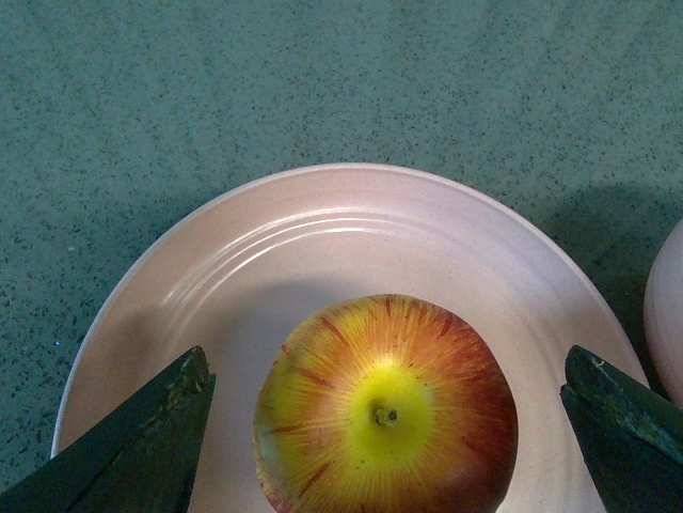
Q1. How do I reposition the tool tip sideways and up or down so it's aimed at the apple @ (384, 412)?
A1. 1 mm right, 12 mm down.

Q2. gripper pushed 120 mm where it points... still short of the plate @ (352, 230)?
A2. No.

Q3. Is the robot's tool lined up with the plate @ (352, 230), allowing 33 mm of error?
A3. Yes.

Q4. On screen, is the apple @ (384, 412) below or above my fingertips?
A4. Below.

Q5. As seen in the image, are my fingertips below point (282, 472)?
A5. No.

